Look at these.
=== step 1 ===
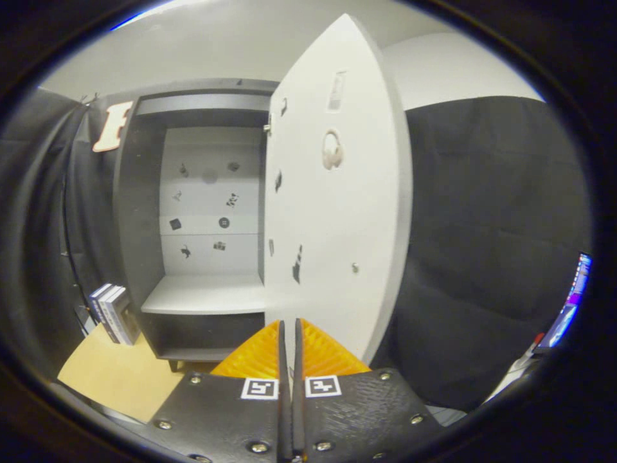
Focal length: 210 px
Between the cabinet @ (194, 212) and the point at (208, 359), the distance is 56 cm.
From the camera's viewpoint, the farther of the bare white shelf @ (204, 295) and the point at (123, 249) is the bare white shelf @ (204, 295).
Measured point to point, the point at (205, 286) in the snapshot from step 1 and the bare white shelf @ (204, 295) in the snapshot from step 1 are 6 cm apart.
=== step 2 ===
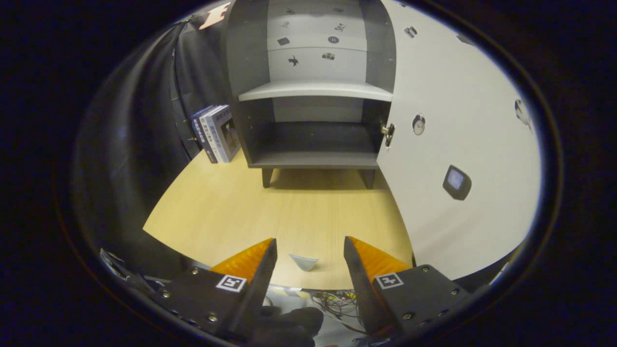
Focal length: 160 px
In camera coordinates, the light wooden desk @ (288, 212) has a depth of 42 cm.
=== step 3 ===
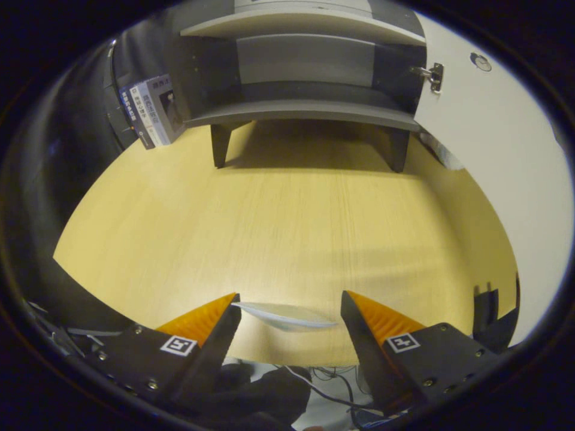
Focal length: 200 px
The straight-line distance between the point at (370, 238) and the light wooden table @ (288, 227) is 11 cm.
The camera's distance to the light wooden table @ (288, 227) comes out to 25 cm.
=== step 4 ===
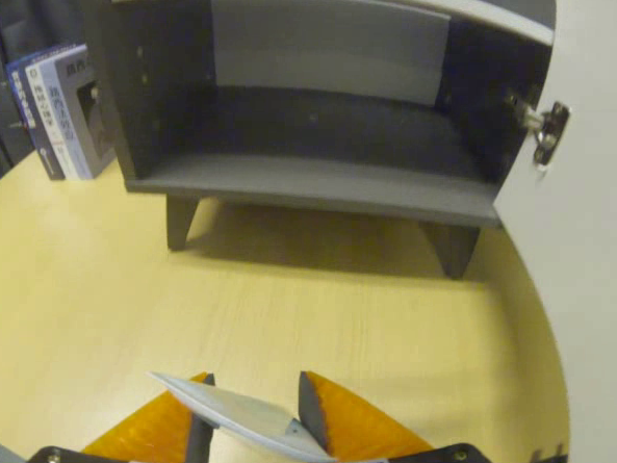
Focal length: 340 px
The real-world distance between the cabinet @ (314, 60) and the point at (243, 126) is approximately 21 cm.
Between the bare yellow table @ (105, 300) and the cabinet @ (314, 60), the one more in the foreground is the bare yellow table.
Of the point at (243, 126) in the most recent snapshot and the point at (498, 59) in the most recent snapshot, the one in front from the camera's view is the point at (498, 59) in the most recent snapshot.
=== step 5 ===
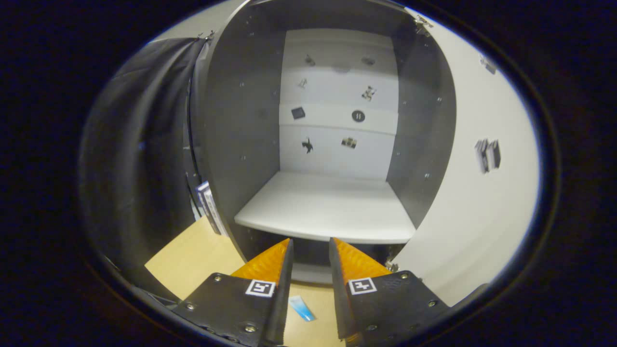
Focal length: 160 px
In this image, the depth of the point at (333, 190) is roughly 40 cm.
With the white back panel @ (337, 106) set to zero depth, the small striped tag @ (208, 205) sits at 7 cm.
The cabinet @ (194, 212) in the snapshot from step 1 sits 67 cm from the camera.
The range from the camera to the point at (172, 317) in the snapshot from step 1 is 62 cm.
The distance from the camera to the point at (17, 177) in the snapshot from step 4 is 50 cm.
